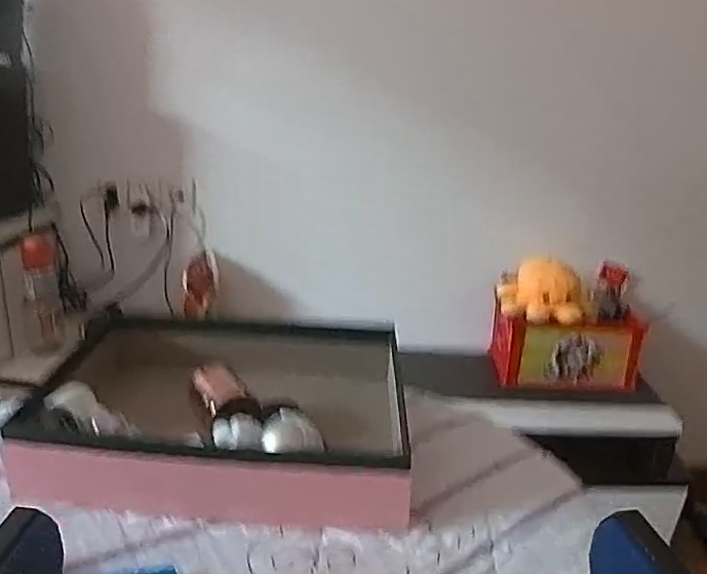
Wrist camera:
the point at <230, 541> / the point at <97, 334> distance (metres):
0.272
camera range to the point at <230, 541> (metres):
0.363
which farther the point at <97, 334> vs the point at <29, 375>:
point at <29, 375>
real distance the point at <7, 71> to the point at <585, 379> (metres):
1.463
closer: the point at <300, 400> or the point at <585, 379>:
point at <300, 400>
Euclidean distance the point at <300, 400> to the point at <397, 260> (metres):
0.954
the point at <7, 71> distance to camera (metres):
1.221
